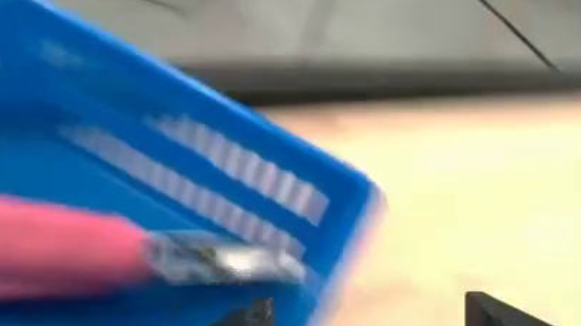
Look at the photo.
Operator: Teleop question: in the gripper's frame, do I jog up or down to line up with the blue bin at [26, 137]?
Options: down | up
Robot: up
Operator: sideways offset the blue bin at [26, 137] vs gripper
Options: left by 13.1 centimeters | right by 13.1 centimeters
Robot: left by 13.1 centimeters
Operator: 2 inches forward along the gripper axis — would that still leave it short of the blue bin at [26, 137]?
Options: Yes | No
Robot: Yes
